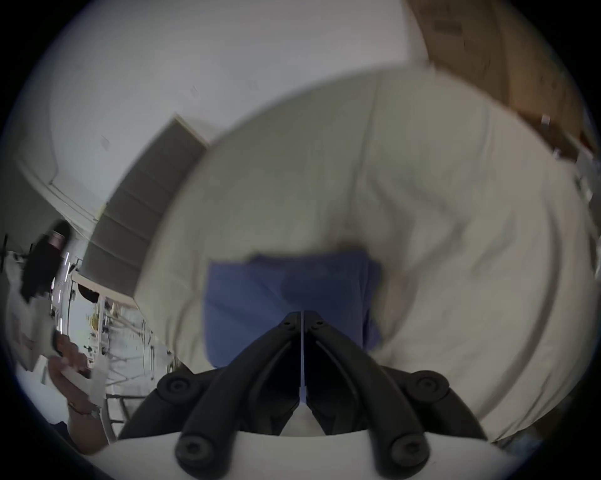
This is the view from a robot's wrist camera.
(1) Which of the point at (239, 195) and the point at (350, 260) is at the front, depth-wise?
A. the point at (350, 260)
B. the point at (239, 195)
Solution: A
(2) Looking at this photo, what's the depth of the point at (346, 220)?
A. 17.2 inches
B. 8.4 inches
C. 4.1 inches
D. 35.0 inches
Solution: B
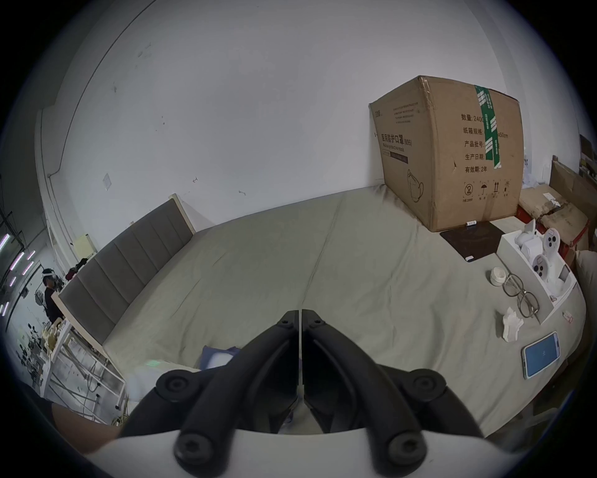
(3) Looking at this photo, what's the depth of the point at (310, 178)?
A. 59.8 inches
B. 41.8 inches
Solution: B
